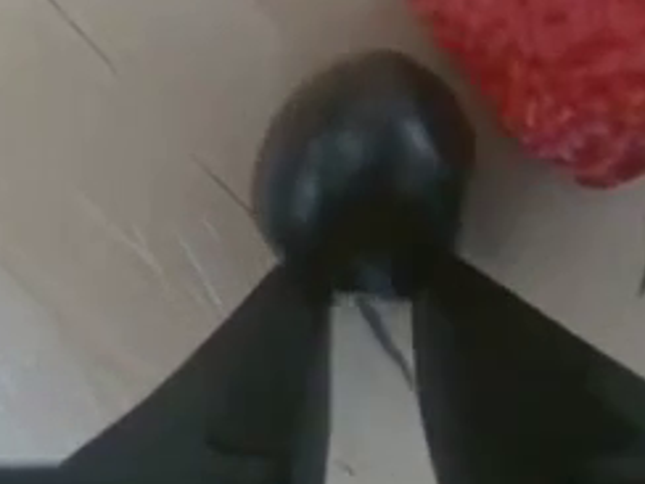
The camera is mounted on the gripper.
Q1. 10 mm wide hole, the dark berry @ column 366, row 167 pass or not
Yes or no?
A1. no

